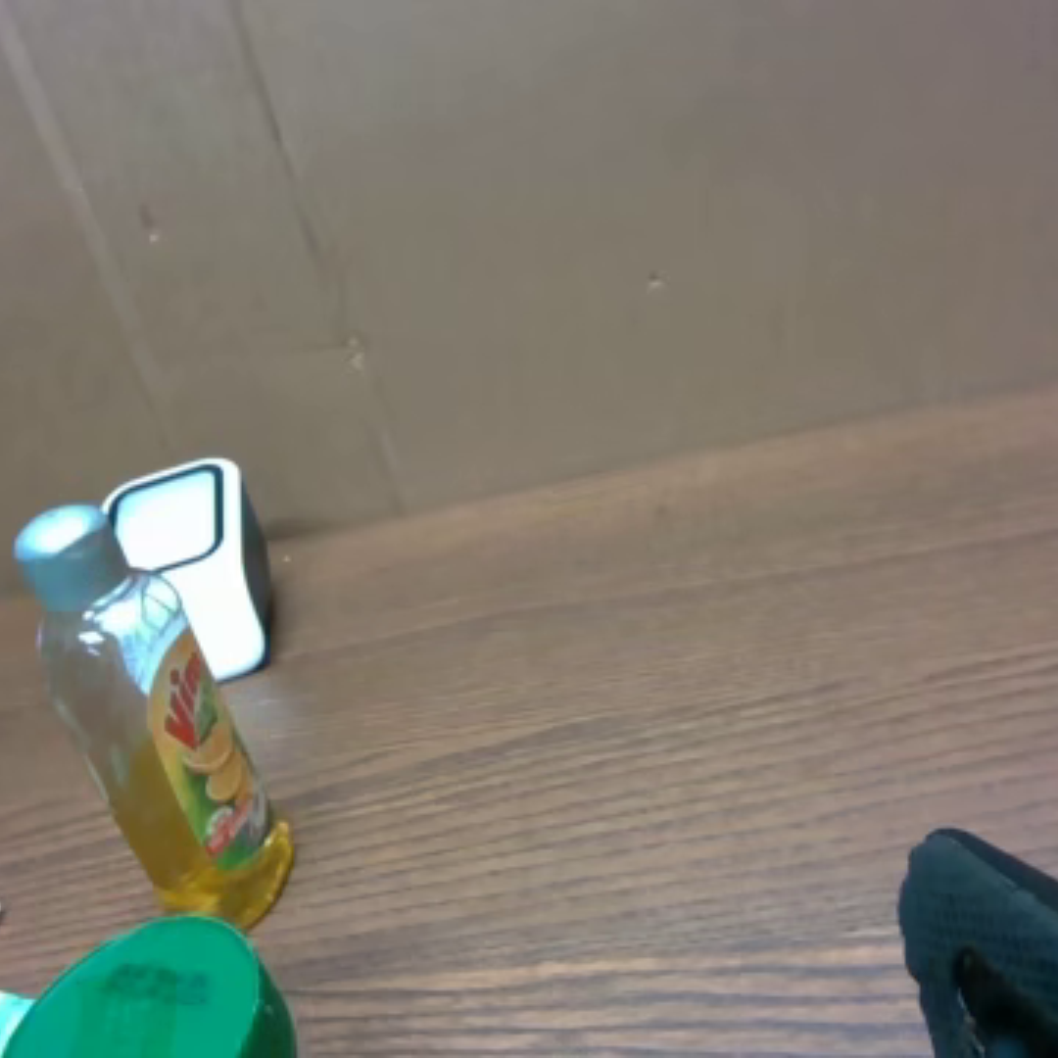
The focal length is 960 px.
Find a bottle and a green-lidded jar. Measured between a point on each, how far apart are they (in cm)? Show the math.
Bottle: at (136, 692), depth: about 31.5 cm
Green-lidded jar: at (168, 997), depth: about 22.6 cm
Offset across the image: about 6.8 cm
Depth offset = 31.5 - 22.6 = 8.9 cm
Distance = sqrt(offset across the image^2 + depth offset^2) = sqrt(6.8^2 + 8.9^2) = 11.2 cm
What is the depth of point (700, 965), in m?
0.29
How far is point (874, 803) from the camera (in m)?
0.32
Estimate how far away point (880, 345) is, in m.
0.57
